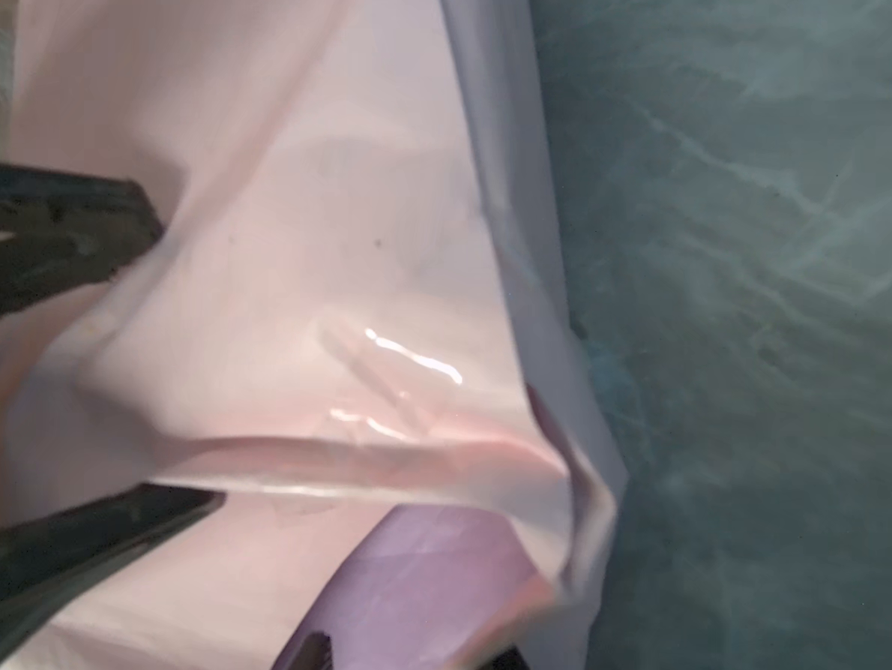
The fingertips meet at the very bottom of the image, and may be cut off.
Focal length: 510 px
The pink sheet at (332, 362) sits 60mm from the gripper's fingertips.
